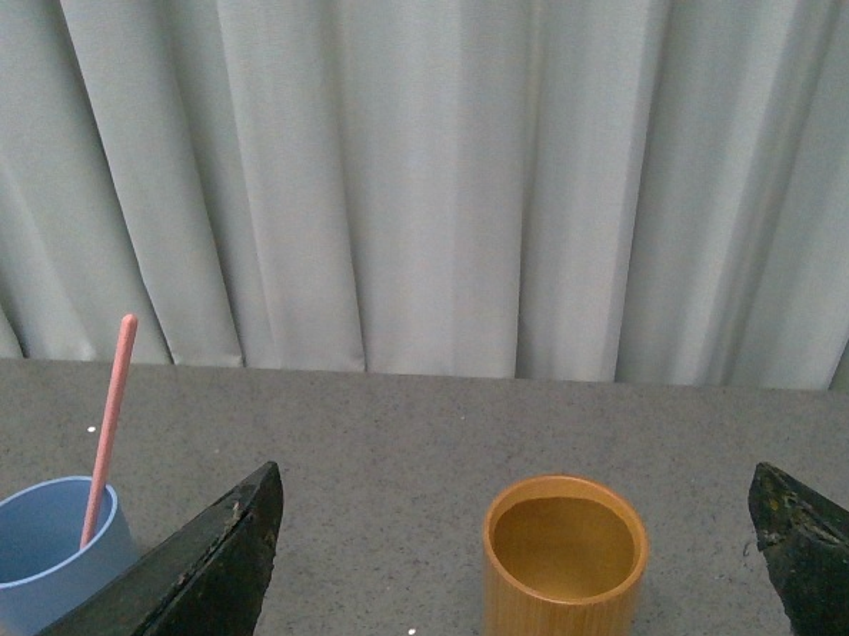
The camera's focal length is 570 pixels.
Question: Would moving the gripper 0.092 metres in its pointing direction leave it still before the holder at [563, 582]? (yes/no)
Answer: Yes

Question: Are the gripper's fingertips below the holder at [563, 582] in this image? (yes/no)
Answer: No

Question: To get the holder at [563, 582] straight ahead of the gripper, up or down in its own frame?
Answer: Down

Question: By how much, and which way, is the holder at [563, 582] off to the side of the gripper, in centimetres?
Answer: Right by 5.5 centimetres

